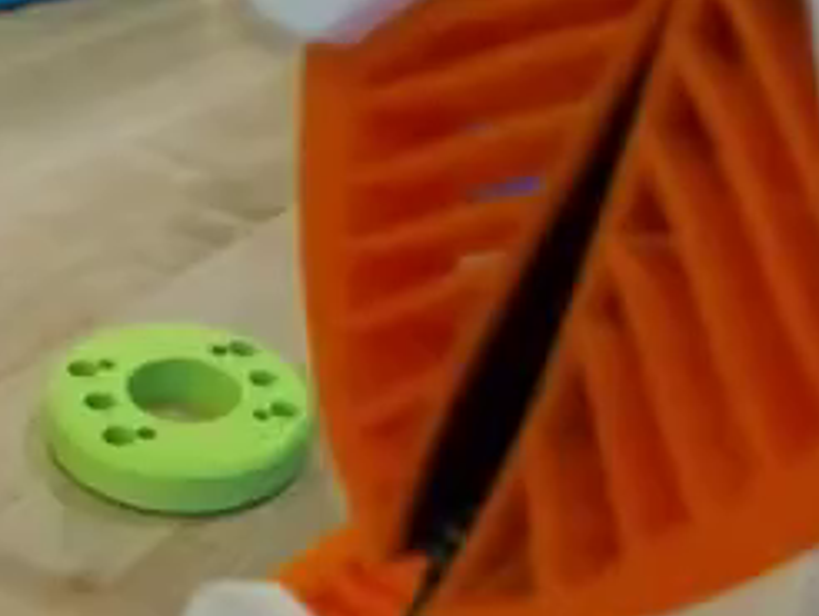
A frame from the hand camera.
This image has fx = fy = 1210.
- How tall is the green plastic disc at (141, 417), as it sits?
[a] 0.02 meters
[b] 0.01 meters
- [a]
